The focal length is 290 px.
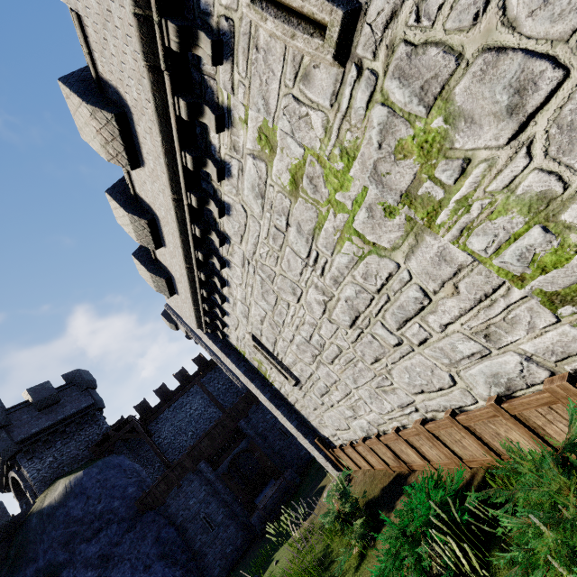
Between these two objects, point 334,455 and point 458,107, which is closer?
point 458,107

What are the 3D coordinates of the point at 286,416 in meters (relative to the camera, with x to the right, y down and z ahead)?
(-0.09, 5.12, 11.49)

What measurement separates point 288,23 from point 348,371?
639 centimetres

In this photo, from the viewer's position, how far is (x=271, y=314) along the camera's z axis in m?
8.06

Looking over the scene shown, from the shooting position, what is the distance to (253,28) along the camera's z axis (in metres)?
3.62

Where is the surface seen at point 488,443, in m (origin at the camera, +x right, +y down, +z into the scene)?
(3.31, 2.56, 4.78)

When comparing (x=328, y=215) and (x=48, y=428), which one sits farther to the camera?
(x=48, y=428)

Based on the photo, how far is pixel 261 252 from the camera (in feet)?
21.7

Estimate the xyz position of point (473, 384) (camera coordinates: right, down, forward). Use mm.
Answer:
(2900, 1503, 4516)

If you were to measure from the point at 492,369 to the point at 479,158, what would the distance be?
294 cm

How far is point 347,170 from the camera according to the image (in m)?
3.86

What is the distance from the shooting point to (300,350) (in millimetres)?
8109

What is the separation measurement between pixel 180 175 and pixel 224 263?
106 inches

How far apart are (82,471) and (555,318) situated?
22.3 m

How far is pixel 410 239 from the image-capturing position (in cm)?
384

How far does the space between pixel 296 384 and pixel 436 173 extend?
8.11 meters

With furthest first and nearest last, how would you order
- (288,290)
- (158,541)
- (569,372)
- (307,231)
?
(158,541) → (288,290) → (307,231) → (569,372)

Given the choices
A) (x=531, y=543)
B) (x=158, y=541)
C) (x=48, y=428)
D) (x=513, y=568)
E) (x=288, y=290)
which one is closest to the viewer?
(x=531, y=543)

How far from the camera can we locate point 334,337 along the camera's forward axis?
21.4ft

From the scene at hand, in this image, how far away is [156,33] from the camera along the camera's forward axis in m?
4.26

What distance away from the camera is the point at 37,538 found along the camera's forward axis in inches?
573

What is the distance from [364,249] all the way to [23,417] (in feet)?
84.3

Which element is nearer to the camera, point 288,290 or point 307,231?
point 307,231
